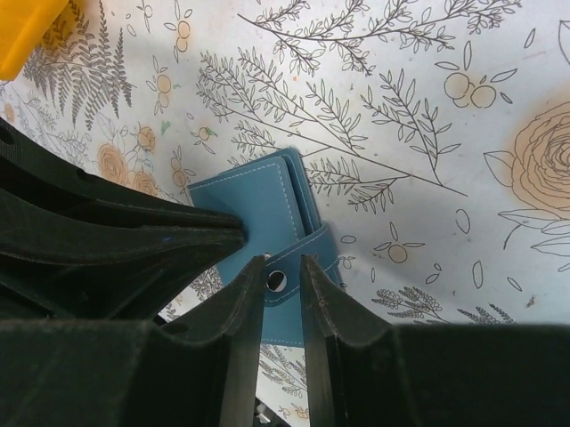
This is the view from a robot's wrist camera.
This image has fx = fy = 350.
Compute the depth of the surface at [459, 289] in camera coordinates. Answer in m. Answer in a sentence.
The depth of the surface at [459, 289] is 0.156 meters.
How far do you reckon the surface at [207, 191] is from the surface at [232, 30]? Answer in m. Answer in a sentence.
The estimated distance from the surface at [232, 30] to the surface at [207, 191] is 0.087 meters.
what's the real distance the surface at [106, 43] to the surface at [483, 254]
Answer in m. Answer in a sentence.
Measured in 3D, the distance from the surface at [106, 43] to the surface at [483, 254] is 0.264 meters.
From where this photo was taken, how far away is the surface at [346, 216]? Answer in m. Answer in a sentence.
The camera is separated from the surface at [346, 216] by 0.177 meters.
